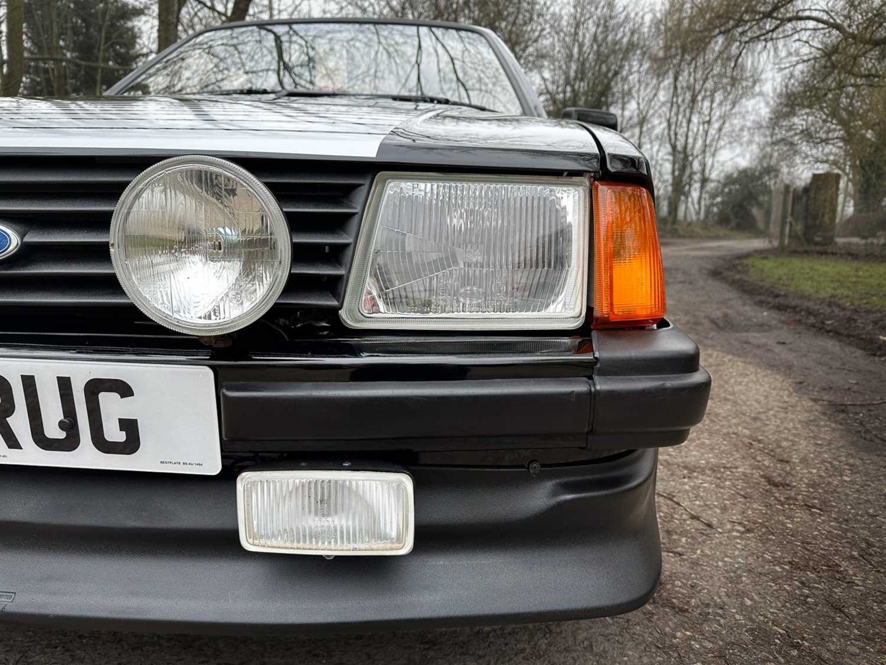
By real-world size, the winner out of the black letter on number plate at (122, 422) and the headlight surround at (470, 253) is the headlight surround.
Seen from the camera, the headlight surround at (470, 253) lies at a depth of 36.8 inches.
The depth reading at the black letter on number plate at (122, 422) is 34.5 inches.
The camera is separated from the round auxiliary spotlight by 34.0 inches.
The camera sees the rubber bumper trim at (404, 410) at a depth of 34.1 inches.
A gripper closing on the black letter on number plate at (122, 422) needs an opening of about 2.2 inches.
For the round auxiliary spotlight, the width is 7.4 inches.
